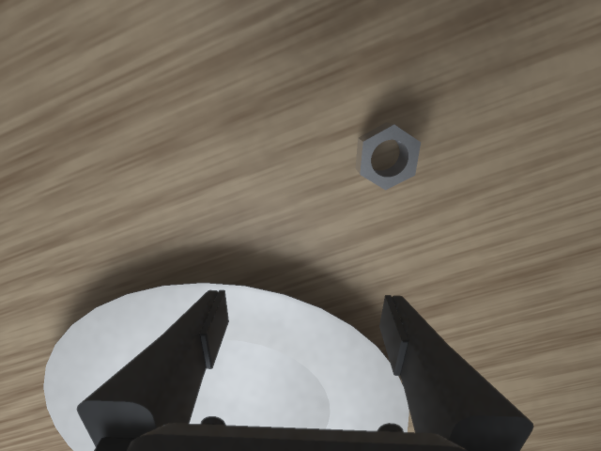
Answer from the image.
### Looking at this photo, what's the depth of the plate @ (252,371), in inches? Tell me briefly.
The depth is 7.9 inches.

### Which one is closer up, the surface at (263,49) or the surface at (125,248)? Tell me briefly.
The surface at (263,49) is nearer.

### Tell me whether the nut @ (401,164) is closer to the camera than the surface at (26,278). Reply YES or NO.
YES.

### When you look at this picture and think about how far things are from the camera, which would you say is nearer, the surface at (23,365) or the surface at (285,70)? Tell me briefly.
That's the surface at (285,70).

### Checking: how far is the surface at (329,340) from my camera right now, in inches? Tell me briefly.
Close to 6.9 inches.

### Along the viewing direction, how far away is the surface at (470,351), in inches? Tell me briefly.
7.7 inches or so.

### distance from the plate @ (252,371) to the surface at (470,351), in inches? Tell me briefly.
Close to 6.0 inches.

